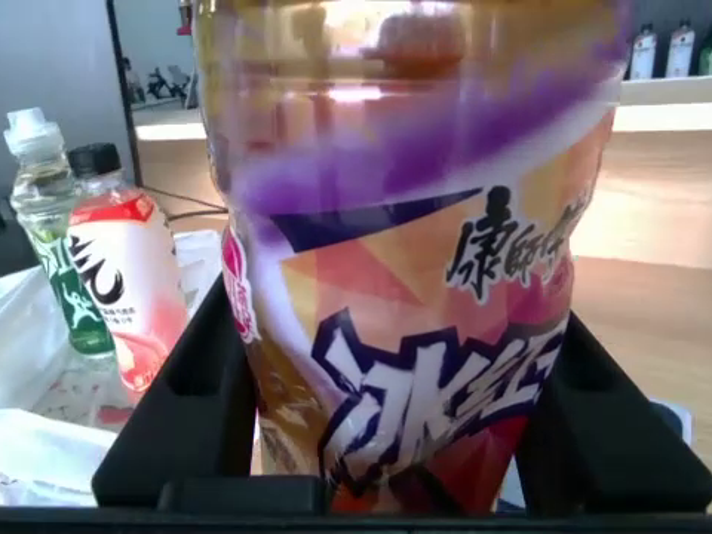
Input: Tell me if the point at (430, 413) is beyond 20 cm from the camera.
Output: No.
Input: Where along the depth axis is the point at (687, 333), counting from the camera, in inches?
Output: 15.2 in.
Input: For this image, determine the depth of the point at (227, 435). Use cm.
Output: 7.5 cm.
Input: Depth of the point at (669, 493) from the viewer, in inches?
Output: 2.5 in.
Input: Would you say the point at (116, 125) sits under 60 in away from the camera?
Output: Yes.
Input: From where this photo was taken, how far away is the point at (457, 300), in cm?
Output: 6.7 cm.
